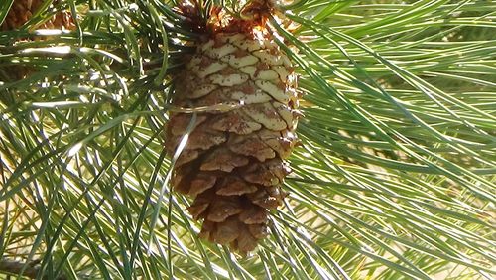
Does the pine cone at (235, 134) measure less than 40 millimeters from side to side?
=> No.
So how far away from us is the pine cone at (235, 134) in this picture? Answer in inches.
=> Its depth is about 31.5 inches.
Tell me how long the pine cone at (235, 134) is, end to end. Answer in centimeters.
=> Maybe 12.0 centimeters.
